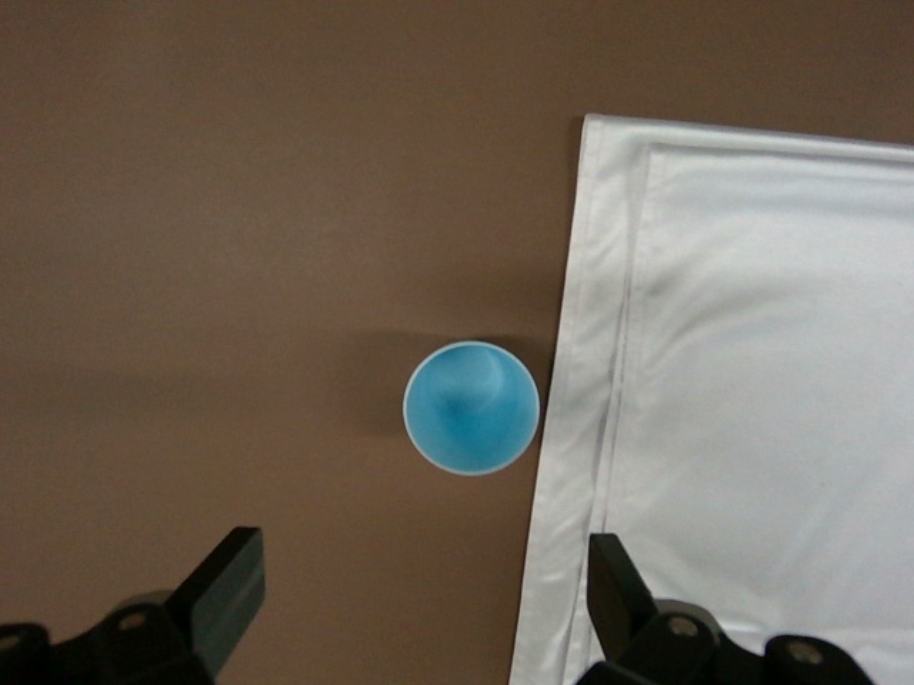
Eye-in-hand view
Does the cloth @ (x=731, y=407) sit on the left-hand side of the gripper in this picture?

No.

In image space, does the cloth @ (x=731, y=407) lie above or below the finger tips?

Above.

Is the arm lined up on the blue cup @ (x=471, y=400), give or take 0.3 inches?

No.

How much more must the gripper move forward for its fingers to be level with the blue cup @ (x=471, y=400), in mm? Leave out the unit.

233

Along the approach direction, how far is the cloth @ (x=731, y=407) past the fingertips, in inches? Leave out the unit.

9.4

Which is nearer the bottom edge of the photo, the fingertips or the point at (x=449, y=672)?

The point at (x=449, y=672).

